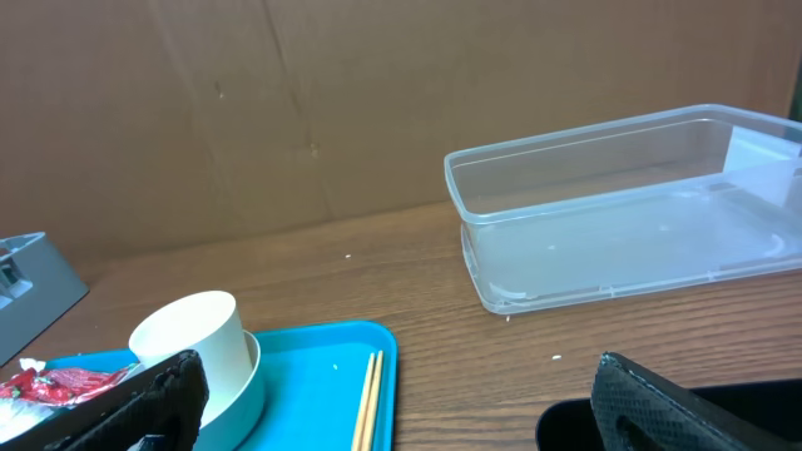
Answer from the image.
Operator: Tell me which is closer to the gripper's fingertips, the white bowl near <223, 432> or the teal tray near <316, 356>.
Robot: white bowl
Operator: Would the white cup near <196, 323> be too far away for the gripper fingertips to reach if they can move at most 50 centimeters in a straight line?
Robot: no
